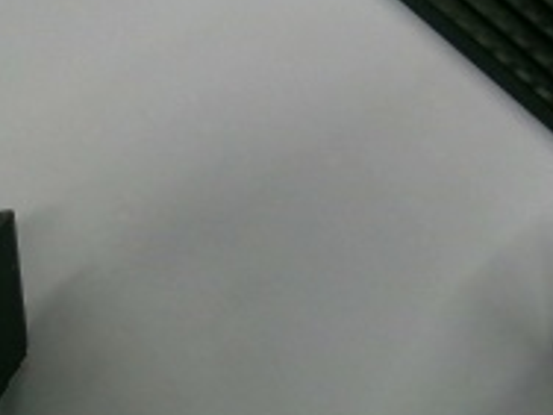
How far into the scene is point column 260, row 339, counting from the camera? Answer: The camera is 0.104 m from point column 260, row 339.
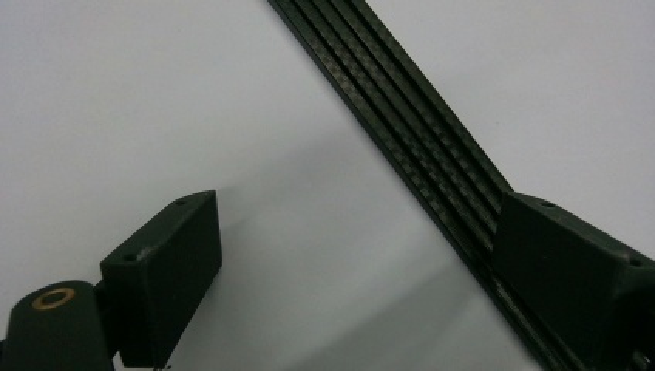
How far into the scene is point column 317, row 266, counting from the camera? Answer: The camera is 0.105 m from point column 317, row 266.
